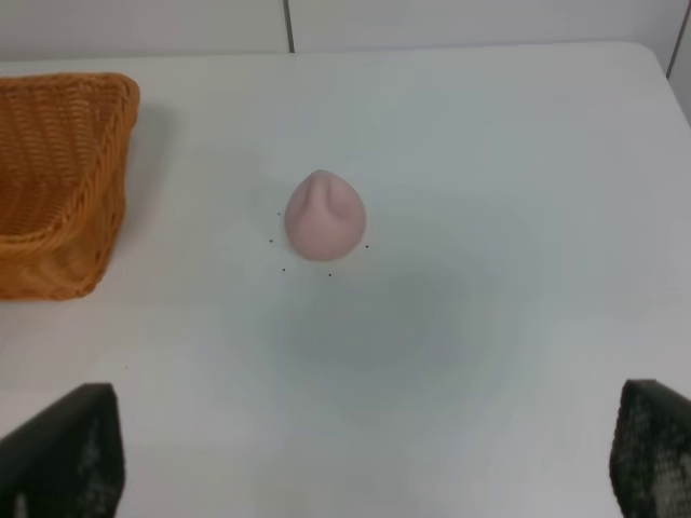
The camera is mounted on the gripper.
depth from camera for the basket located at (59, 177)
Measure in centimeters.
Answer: 57.3 cm.
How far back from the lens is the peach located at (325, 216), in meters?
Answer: 0.482 m.
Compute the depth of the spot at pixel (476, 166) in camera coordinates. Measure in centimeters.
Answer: 55.8 cm.
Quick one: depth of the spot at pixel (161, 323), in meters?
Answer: 0.472 m.
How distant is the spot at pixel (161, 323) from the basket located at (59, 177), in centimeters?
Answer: 19.4 cm.
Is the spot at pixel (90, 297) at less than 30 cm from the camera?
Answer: No.
